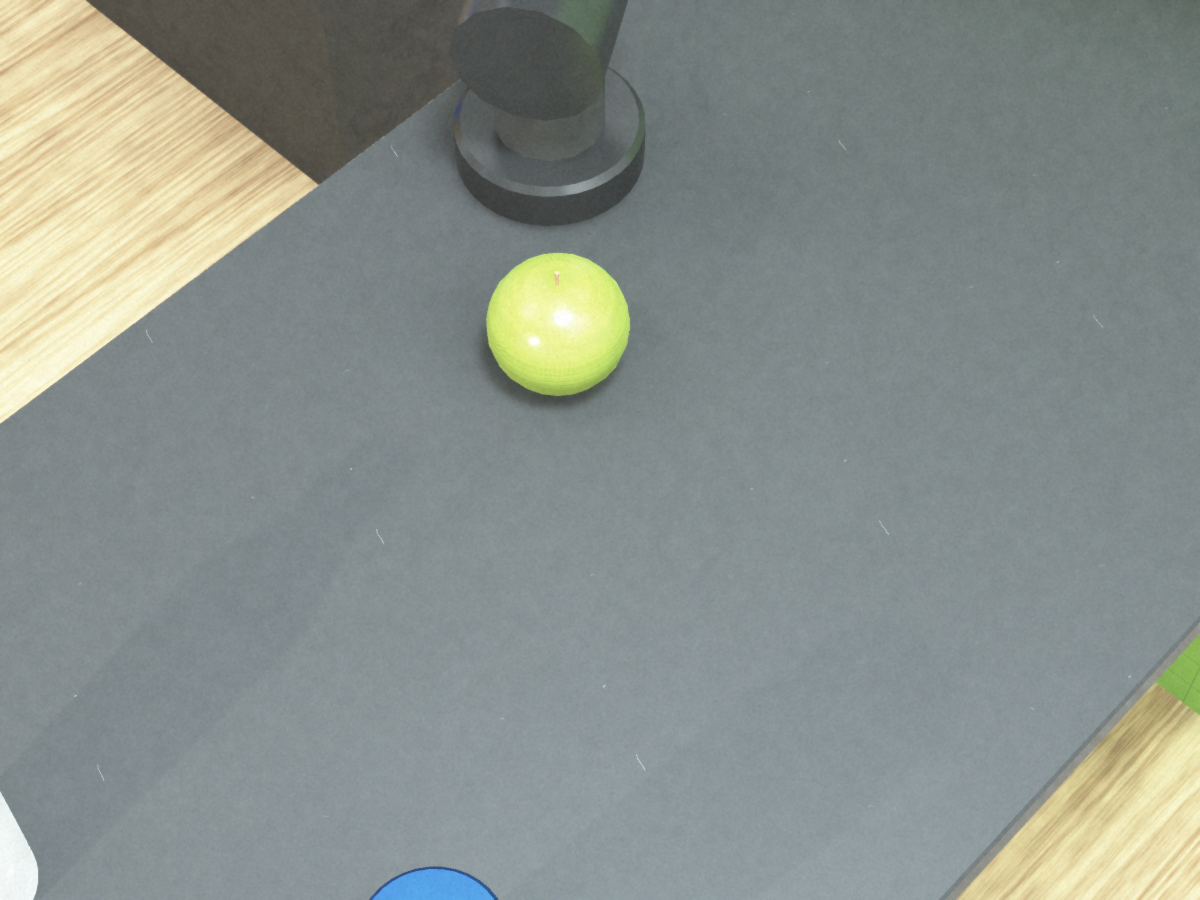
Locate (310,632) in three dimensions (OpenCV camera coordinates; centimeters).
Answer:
(-15.3, 9.6, 116.3)

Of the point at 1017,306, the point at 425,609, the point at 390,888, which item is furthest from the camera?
the point at 1017,306

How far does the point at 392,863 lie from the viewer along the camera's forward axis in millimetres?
1092

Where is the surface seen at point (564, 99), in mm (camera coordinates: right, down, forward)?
(-20, -195, 1227)

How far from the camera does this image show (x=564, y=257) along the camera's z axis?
47.86 inches

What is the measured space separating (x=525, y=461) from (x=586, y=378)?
0.191 feet

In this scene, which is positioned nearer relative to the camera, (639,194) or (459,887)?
(459,887)

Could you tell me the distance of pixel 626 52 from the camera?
1.392 m

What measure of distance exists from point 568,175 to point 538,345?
14.4 centimetres

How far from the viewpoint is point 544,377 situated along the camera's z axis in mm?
1204

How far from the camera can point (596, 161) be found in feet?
4.254

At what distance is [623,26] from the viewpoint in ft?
4.607

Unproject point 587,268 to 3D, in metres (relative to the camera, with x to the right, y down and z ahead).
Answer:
(-0.007, -0.100, 1.211)

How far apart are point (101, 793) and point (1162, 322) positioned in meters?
0.650

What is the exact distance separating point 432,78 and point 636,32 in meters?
0.992

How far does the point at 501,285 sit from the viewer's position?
47.83 inches

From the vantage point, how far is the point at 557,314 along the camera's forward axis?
3.906ft

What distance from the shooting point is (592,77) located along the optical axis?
3.960 ft

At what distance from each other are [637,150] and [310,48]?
986mm

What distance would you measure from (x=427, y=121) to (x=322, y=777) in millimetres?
443

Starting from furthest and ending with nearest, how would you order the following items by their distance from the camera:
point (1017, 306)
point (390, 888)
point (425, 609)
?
point (1017, 306) → point (425, 609) → point (390, 888)

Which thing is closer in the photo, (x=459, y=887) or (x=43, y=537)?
(x=459, y=887)
